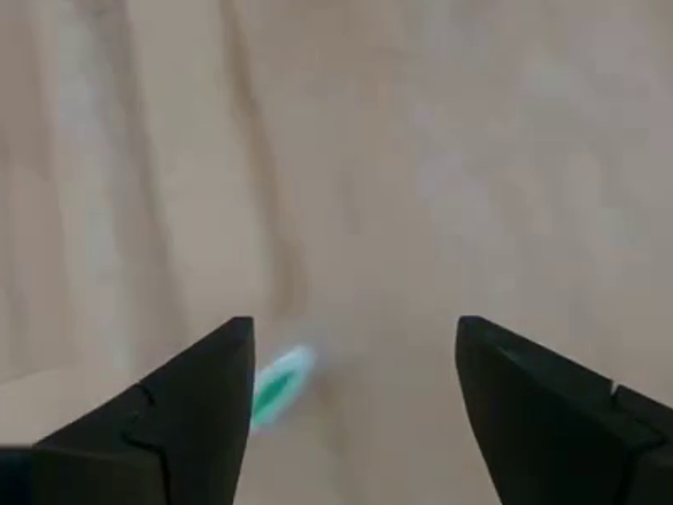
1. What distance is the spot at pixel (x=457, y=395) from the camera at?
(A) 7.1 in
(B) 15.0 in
(A)
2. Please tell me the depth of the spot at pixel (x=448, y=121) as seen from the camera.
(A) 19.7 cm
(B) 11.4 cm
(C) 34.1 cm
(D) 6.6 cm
(A)
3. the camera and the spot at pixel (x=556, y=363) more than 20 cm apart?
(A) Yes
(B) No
(B)
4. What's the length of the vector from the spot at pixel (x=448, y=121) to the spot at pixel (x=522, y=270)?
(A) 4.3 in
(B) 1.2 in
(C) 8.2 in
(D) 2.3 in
(D)
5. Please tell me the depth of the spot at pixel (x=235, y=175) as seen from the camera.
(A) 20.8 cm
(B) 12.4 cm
(A)
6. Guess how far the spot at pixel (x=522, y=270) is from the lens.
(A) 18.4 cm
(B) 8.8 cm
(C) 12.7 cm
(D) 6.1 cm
(A)
